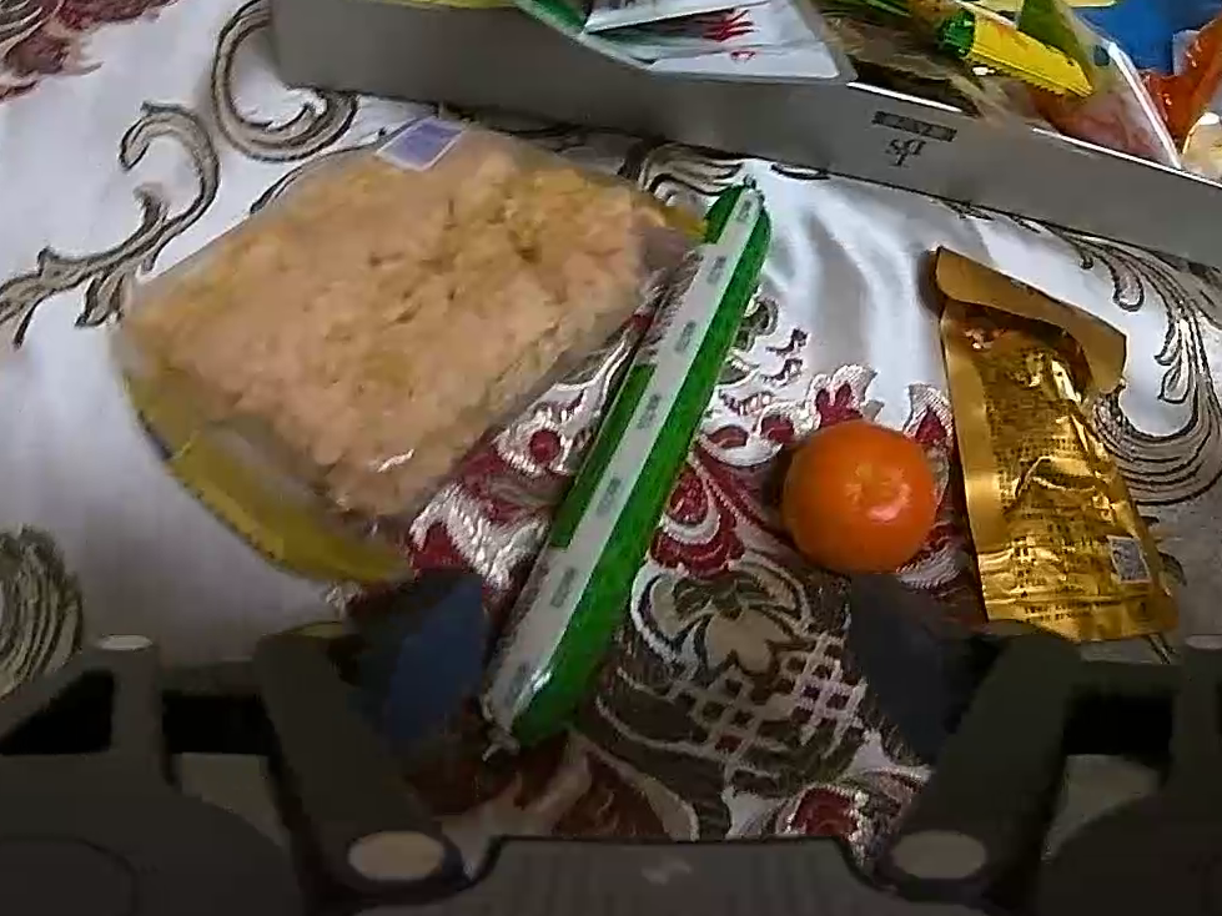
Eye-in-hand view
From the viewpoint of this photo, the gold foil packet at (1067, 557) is 0.202 m away.
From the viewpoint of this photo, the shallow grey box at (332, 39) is 0.233 m away.
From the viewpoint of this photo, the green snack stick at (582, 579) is 0.161 m away.
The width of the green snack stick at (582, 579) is 0.017 m.
